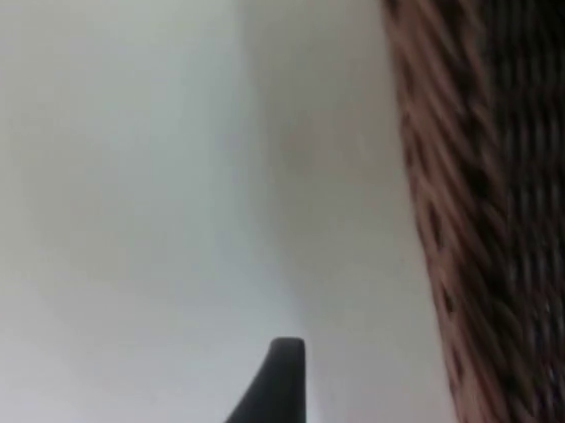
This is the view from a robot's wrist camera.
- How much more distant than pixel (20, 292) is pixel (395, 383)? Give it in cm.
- 2.8 centimeters
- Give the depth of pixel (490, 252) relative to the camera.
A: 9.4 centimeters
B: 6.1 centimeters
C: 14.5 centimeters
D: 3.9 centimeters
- C: 14.5 centimeters
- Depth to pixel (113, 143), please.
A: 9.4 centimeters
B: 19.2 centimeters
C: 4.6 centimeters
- B: 19.2 centimeters
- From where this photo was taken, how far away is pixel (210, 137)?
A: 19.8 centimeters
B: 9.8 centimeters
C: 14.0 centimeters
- A: 19.8 centimeters
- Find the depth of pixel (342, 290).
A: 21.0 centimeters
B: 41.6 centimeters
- A: 21.0 centimeters
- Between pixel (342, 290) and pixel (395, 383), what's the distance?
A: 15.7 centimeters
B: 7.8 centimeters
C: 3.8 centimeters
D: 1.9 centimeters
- C: 3.8 centimeters
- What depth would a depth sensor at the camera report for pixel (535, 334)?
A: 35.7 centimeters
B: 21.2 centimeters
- B: 21.2 centimeters
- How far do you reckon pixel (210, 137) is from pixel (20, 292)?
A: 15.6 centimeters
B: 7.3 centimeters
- B: 7.3 centimeters
